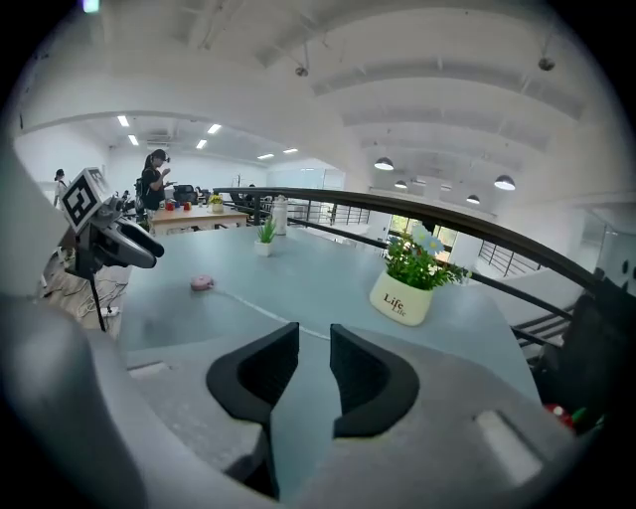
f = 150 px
[request] Work out how far the spot at pixel column 300, row 120 is from the camera's viewpoint.
[reply] 285cm
[request] What distance is there between the spot at pixel column 196, row 334 and the tape at column 259, row 310?
[reply] 11cm
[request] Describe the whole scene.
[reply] A two-jawed gripper points over a table that holds potted plants, a small pink object with a white cord, and a bottle-like container. Beyond it is a large white room with a dark railing, hanging lamps and more tables. A person stands in the background on the left, near another robotic gripper device with a black-and-white marker.
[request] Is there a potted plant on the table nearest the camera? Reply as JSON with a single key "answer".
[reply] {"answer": "yes"}
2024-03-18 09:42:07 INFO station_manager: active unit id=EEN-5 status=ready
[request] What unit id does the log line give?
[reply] The unit id in the log line is EEN-5.
[request] Tell me the distance from the camera to the tape at column 259, row 310.
[reply] 25cm
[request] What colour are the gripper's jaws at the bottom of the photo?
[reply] Black
